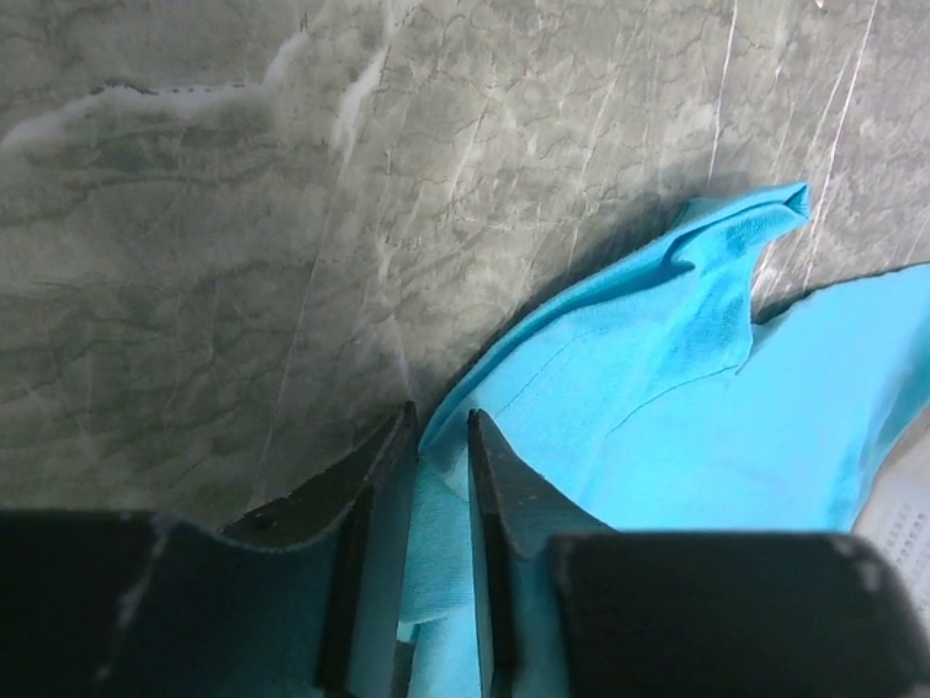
I need the distance between the fingertips and the turquoise cloth @ x=683, y=378. Answer in cm.
11.0

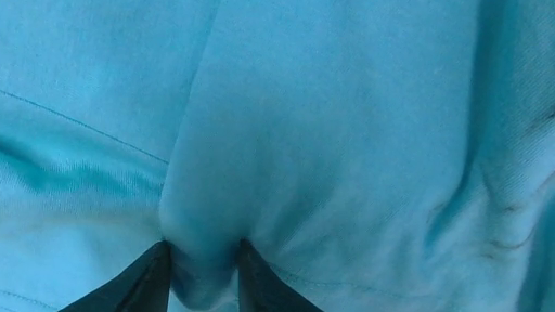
I need the distance between the fingertips and the turquoise cloth @ x=203, y=256. Answer in cm.
0.3

